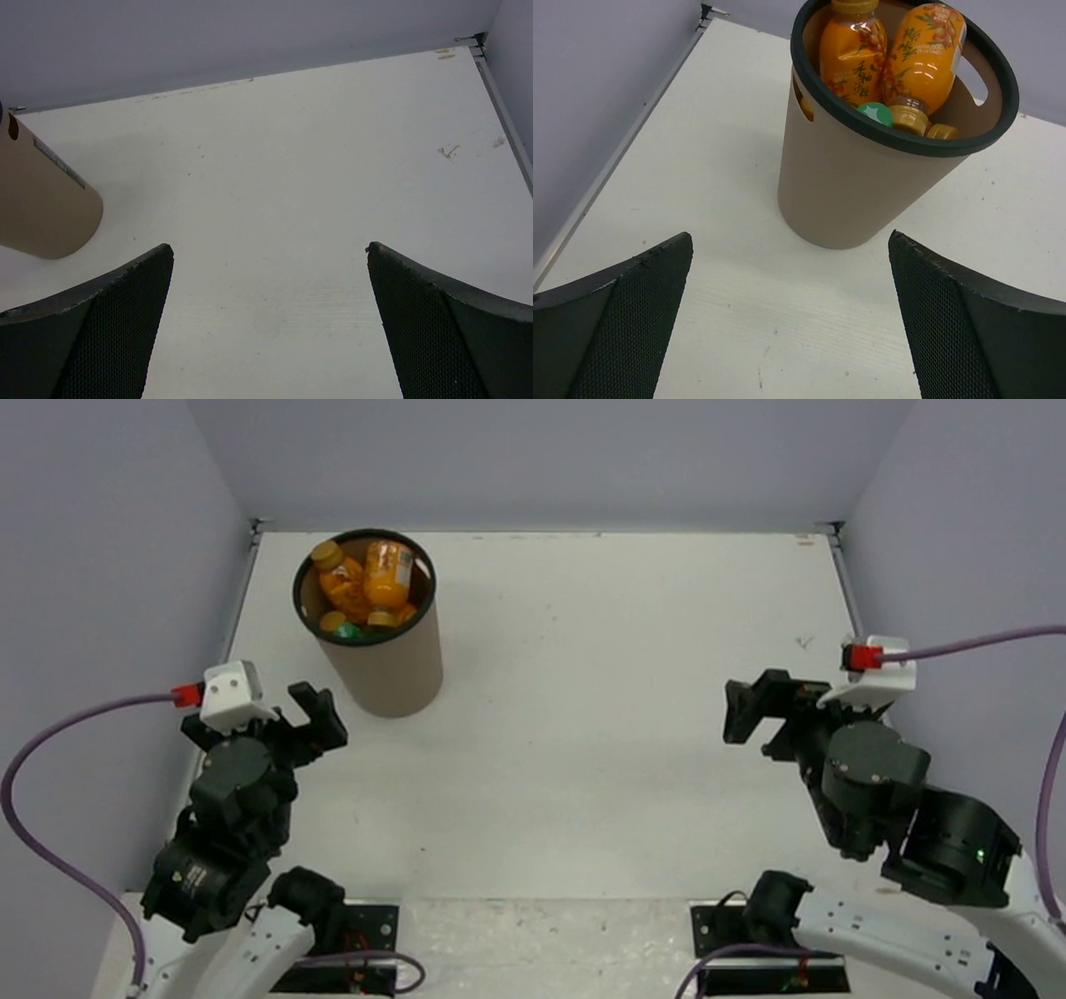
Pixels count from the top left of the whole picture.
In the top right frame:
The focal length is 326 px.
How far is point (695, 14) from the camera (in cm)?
63.3
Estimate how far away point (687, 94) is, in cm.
52.2
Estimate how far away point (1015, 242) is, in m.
0.50
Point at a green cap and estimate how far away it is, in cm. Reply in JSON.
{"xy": [873, 112], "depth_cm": 23.4}
